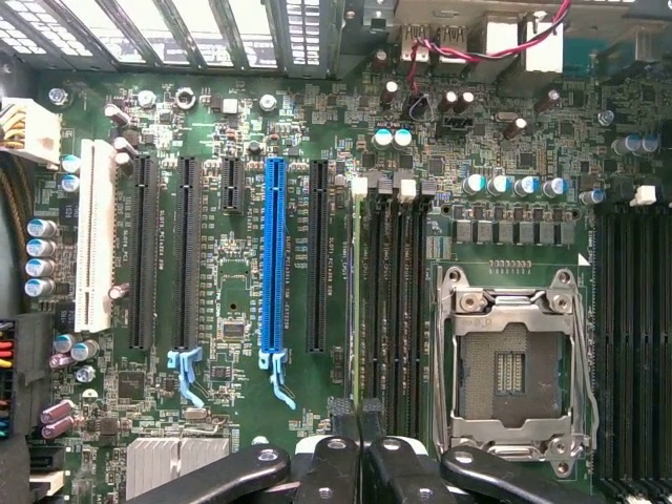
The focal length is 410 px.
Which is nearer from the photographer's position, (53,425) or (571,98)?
(53,425)

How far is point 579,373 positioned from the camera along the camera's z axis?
203 millimetres

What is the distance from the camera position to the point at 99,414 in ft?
0.636

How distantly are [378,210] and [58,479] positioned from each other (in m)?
0.194

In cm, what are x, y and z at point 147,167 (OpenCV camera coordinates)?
(-8.6, -4.1, 18.9)

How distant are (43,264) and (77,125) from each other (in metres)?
0.068

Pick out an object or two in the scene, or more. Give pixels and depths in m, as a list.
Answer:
- ram [358,295]: 0.199 m
- empty CPU socket [512,368]: 0.202 m
- motherboard [473,135]: 0.206 m

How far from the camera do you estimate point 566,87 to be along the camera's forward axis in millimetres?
209

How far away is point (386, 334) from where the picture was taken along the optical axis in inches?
7.85

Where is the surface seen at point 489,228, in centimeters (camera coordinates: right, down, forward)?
(7.5, -1.4, 20.1)

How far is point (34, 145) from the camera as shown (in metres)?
0.179

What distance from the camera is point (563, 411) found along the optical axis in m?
0.202

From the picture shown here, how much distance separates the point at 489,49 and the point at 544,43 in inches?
0.96

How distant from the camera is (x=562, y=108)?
209mm

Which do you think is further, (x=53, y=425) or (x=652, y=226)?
(x=652, y=226)

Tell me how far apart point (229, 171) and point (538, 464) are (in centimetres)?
20.7

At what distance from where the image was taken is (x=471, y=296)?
0.199 meters
